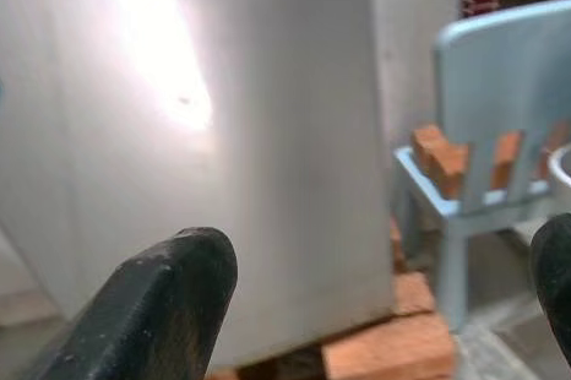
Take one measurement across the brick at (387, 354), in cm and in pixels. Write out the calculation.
Physical size ~ 21.1 cm
Endpoints: (325, 368), (453, 340)
Apparent size = sqrt((453 - 325)**2 + (368 - 340)**2) = 131 px
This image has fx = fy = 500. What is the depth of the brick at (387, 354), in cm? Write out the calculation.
Distance = focal length * physical size / apparent size = 500 * 21.1 / 131 = 80.5 cm
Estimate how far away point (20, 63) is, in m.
0.442
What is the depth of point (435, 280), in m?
0.996
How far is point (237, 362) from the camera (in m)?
0.767
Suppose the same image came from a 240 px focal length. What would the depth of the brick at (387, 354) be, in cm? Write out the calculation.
Distance = focal length * physical size / apparent size = 240 * 21.1 / 131 = 38.7 cm
